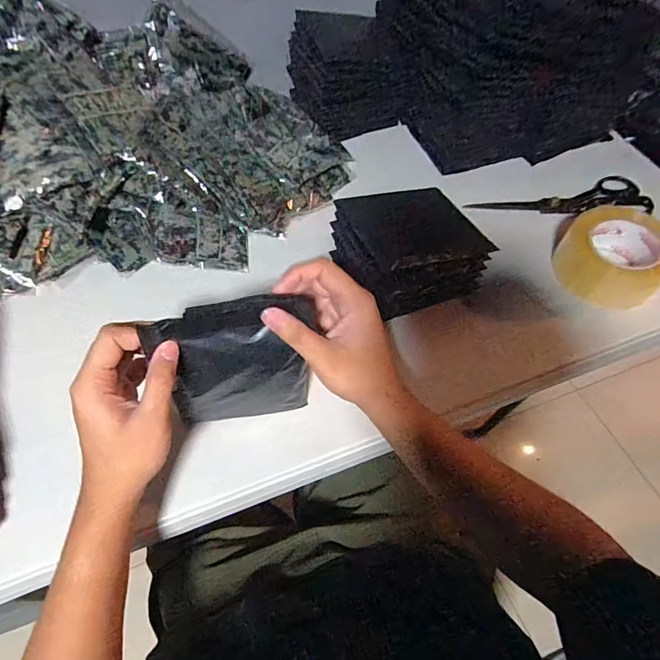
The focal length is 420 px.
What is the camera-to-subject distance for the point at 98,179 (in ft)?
1.666

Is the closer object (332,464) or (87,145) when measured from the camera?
(332,464)

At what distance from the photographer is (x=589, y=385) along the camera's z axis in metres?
1.290

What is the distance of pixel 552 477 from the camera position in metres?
1.342

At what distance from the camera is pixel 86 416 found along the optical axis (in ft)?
0.932

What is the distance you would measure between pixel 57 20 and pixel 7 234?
0.269 meters

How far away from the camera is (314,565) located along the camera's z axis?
18.89 inches

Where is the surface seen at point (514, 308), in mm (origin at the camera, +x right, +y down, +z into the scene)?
(228, -23, 561)

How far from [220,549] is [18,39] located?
66.3 cm

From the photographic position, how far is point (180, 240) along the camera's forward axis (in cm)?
54.8

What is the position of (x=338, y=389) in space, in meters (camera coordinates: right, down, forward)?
(0.005, 0.051, 0.347)

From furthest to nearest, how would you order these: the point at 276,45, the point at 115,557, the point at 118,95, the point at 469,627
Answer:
the point at 276,45 → the point at 118,95 → the point at 469,627 → the point at 115,557

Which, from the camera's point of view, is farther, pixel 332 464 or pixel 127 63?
pixel 127 63

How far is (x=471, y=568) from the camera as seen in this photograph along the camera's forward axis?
1.441ft

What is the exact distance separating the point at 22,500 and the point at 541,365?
73.1 cm

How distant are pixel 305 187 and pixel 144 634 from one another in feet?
2.064

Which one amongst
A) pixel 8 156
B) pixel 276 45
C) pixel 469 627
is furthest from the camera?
pixel 276 45

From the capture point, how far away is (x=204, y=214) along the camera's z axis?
0.565m

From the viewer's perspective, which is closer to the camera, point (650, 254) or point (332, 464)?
point (332, 464)

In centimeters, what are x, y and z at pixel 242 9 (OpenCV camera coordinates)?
(-13.0, -45.4, 64.0)

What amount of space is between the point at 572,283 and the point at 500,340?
0.376ft

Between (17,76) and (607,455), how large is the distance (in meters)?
1.522

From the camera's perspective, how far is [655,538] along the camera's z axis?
117.8cm
